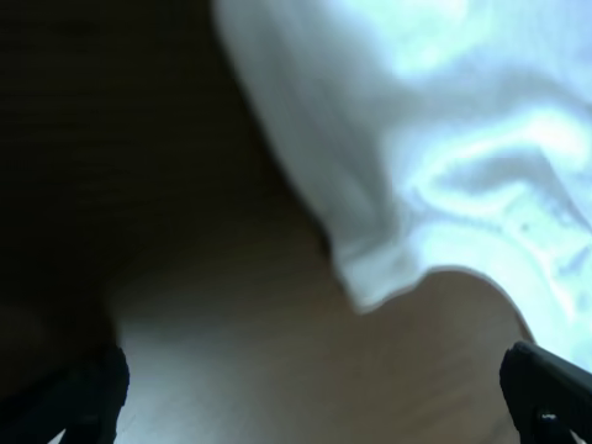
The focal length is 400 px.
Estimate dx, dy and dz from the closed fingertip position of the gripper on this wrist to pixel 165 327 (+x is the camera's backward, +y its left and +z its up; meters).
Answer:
(-0.013, 0.039, 0.006)

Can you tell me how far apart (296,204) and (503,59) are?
11.4 centimetres

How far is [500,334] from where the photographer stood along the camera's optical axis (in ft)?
0.596

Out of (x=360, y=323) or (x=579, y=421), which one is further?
(x=360, y=323)

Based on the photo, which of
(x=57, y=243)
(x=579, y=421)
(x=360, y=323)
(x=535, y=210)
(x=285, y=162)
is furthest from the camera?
(x=535, y=210)

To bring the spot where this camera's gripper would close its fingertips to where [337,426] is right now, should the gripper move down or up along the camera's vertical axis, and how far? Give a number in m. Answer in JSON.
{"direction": "down", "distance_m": 0.038}

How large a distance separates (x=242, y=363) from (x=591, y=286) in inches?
8.35

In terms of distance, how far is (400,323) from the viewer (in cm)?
14.9

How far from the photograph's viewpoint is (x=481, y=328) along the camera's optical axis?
174 mm

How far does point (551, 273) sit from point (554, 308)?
0.021 metres

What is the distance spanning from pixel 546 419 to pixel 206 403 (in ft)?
0.283

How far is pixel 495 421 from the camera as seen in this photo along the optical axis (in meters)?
0.188

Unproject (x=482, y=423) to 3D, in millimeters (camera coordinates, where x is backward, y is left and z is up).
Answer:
(-183, -88, -95)

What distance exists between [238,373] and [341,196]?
63 millimetres

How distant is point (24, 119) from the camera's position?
0.088 meters

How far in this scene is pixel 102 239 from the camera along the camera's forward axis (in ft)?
0.322

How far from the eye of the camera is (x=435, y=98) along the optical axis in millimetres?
146

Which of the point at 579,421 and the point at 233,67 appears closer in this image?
the point at 579,421

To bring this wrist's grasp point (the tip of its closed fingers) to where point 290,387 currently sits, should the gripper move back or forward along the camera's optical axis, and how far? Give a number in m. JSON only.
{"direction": "forward", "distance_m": 0.034}

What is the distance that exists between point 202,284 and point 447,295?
101 millimetres

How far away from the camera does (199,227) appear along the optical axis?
0.358 feet

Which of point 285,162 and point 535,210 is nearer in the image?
point 285,162

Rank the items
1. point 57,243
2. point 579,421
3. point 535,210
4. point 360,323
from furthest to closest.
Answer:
point 535,210
point 360,323
point 57,243
point 579,421

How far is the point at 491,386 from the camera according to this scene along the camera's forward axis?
0.599ft

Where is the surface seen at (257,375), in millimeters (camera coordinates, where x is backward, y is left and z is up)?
(-123, 12, -47)

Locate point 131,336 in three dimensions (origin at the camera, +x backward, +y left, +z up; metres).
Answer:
(-0.104, 0.042, -0.029)

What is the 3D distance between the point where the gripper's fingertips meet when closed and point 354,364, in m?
0.051
